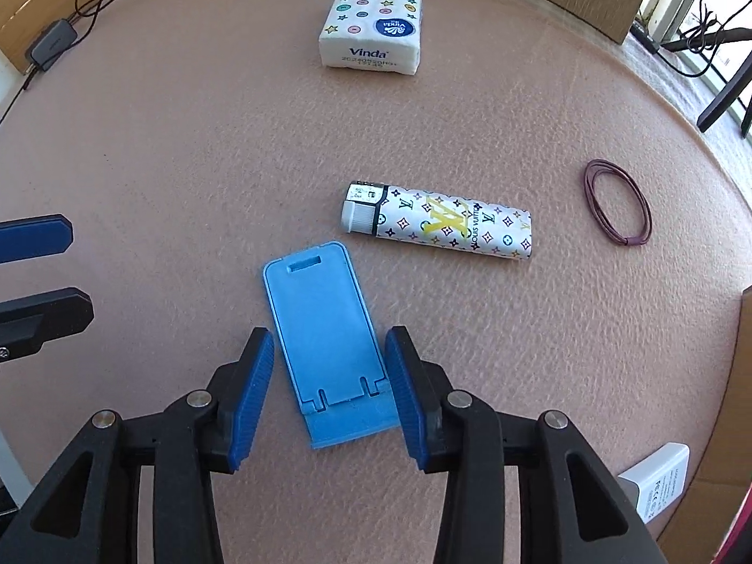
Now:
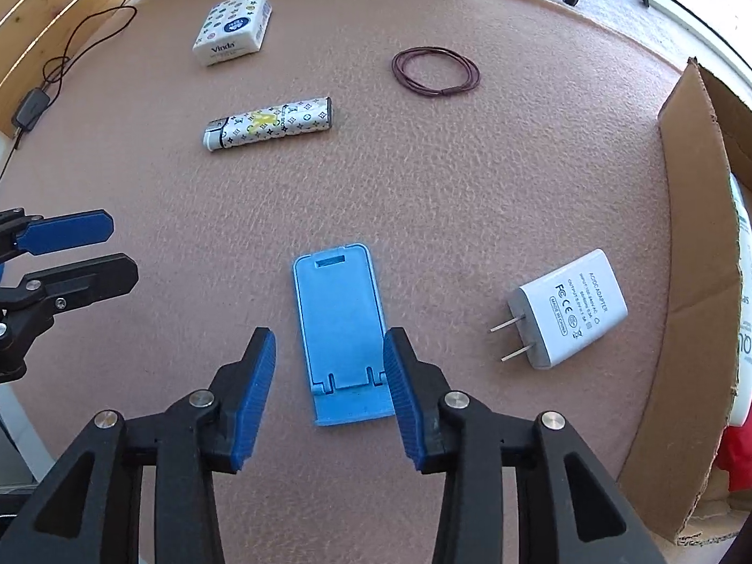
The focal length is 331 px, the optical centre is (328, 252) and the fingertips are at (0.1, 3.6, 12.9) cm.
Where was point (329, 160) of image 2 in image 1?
[516, 308]
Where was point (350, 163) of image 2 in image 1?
[537, 318]
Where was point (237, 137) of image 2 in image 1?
[404, 232]
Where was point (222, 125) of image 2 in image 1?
[377, 199]
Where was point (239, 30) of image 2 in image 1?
[401, 38]
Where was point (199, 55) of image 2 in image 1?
[325, 49]
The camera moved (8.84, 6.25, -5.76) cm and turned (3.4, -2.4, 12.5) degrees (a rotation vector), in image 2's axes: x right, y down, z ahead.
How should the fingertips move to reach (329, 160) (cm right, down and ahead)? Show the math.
Match in image 1: (516, 308)
Lens distortion: too large to triangulate
Depth by eye ≈ 17.6 cm
Right of the camera = (x - centre x) * depth / focal length = (329 - 328) * 17.6 / 331 = 0.1 cm
Down from the camera = (y - centre y) * depth / focal length = (160 - 252) * 17.6 / 331 = -4.9 cm
Offset = (right, down, depth) - fingertips = (0.1, -4.9, 17.6) - (0.1, 3.6, 12.9) = (0.0, -8.5, 4.7) cm
Between the fingers? no
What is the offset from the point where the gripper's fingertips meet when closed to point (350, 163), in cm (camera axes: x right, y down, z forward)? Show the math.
Match in image 1: (537, 318)
Lens distortion: too large to triangulate
Depth by eye ≈ 17.2 cm
Right of the camera = (x - centre x) * depth / focal length = (350 - 328) * 17.2 / 331 = 1.1 cm
Down from the camera = (y - centre y) * depth / focal length = (163 - 252) * 17.2 / 331 = -4.6 cm
Offset = (right, down, depth) - fingertips = (1.1, -4.6, 17.2) - (0.1, 3.6, 12.9) = (1.0, -8.2, 4.3) cm
Between the fingers? no
